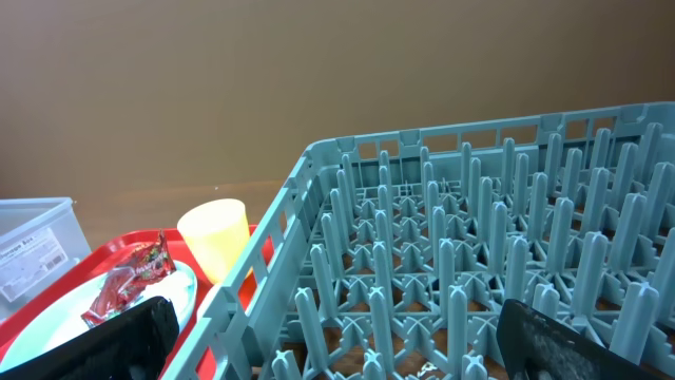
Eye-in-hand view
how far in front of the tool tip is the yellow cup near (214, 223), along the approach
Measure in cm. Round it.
Around 26 cm.
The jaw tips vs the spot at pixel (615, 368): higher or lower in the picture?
Higher.
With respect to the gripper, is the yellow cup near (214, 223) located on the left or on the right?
Left.
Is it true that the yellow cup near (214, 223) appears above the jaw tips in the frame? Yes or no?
Yes.
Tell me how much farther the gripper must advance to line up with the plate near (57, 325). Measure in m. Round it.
Around 0.21 m.
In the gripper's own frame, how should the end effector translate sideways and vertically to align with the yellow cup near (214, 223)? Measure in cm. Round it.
Left 13 cm, down 12 cm.
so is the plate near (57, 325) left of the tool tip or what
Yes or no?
Yes.
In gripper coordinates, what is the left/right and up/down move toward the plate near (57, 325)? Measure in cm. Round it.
Left 31 cm, down 22 cm.
